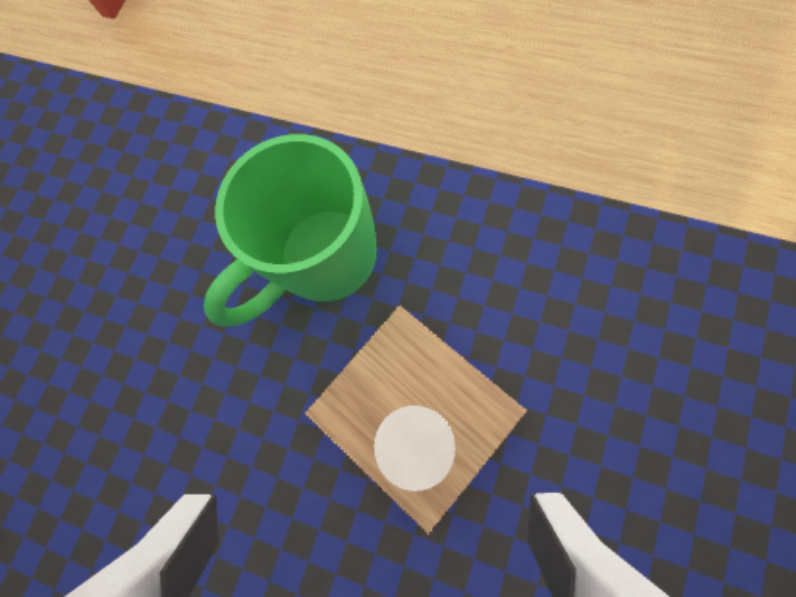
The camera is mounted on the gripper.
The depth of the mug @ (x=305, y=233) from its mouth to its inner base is 6.9 cm.
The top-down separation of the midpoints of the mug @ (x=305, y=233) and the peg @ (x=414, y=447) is 12.7 cm.
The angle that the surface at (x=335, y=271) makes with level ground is 88 deg.
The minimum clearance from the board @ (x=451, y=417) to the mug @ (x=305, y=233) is 2.7 cm.
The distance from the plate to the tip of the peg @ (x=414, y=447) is 3.7 cm.
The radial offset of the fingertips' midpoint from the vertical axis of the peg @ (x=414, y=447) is 1.6 cm.
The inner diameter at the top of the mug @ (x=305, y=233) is 6.5 cm.
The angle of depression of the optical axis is 74 deg.
